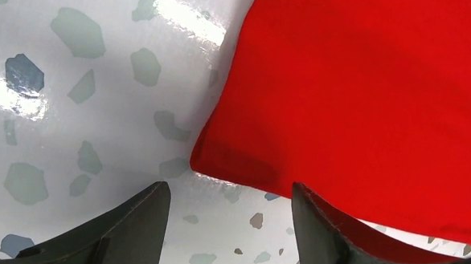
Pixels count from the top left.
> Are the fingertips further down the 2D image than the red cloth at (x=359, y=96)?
yes
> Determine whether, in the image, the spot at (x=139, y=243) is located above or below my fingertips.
below
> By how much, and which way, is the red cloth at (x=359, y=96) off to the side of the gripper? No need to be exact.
right: 7 centimetres
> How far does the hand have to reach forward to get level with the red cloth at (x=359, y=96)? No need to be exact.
5 centimetres
